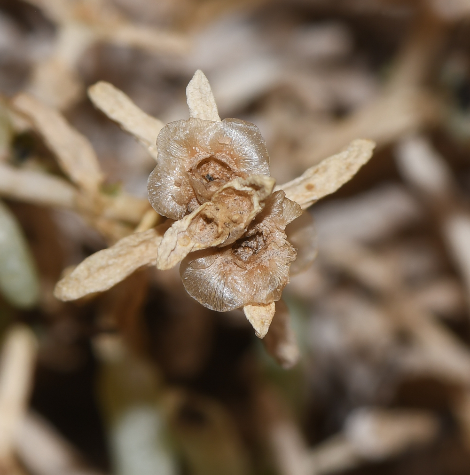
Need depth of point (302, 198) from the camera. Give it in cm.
Roughly 7 centimetres from the viewpoint.
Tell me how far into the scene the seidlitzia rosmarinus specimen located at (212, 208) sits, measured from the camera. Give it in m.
That's 0.06 metres.
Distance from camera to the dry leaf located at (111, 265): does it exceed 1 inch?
yes
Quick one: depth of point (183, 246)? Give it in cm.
The depth is 6 centimetres.
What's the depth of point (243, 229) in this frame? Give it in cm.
Roughly 6 centimetres.
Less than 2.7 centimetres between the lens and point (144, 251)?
no
